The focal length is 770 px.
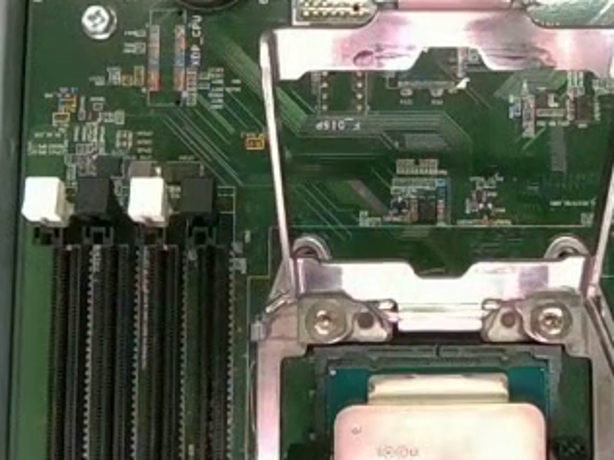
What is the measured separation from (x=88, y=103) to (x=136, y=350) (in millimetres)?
54

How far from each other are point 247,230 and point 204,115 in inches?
1.05

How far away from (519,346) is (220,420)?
0.06 meters

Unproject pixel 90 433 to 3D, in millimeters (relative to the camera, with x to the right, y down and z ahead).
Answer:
(-44, 42, 171)

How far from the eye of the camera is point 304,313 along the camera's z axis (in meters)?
0.16

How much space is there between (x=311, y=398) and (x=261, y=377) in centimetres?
1.1

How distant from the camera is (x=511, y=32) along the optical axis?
16.2 centimetres

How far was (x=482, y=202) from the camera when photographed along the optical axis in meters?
0.16

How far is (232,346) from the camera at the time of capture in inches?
6.61

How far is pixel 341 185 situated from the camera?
0.17 metres

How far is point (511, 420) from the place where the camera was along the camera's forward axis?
15.4cm

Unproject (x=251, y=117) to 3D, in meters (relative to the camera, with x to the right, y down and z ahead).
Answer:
(-0.012, -0.025, 0.169)

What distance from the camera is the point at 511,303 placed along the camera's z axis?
157 millimetres

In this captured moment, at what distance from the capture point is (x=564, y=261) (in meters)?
0.16

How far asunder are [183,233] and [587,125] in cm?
8.9

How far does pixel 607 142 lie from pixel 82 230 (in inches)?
4.39

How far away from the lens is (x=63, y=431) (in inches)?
6.76

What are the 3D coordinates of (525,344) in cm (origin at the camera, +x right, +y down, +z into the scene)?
(4.6, 2.4, 15.9)
